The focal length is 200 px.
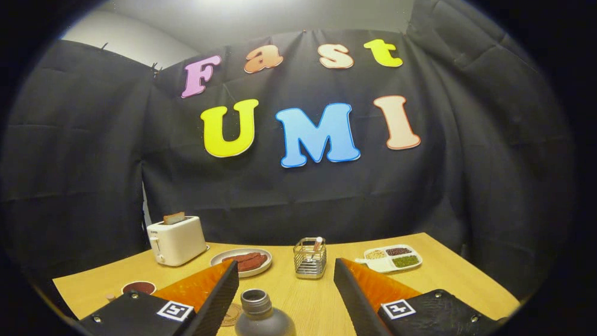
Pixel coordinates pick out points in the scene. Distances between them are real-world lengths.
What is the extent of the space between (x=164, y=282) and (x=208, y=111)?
3.070 feet

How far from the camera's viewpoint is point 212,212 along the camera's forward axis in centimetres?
87.7

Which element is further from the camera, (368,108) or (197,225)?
(368,108)

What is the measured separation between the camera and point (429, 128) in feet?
2.437

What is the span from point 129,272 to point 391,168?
111.1 centimetres

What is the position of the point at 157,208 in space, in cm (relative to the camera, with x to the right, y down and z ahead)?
(-84.6, 25.9, 94.9)

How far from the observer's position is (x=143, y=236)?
899 mm

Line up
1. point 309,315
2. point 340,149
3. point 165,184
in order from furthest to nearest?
1. point 165,184
2. point 340,149
3. point 309,315

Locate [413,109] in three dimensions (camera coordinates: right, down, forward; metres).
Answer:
(0.542, -0.329, 0.781)

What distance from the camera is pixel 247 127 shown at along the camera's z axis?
0.894 m

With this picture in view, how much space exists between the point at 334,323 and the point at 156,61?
214.2 centimetres

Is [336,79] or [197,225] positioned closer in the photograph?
[197,225]

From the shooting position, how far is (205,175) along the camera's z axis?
90.9cm

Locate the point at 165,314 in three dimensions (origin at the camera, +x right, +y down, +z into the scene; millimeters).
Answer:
(-57, 72, 46)

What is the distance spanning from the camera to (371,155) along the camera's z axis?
0.791 meters

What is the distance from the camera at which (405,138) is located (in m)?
0.769

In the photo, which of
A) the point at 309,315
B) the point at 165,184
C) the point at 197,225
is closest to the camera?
the point at 309,315

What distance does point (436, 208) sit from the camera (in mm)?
697

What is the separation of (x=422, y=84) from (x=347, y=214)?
2.730ft

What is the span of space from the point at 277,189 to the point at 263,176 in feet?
0.301

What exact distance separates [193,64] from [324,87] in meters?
0.933

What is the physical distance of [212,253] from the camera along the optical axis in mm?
634

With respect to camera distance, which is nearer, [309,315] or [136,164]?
[309,315]
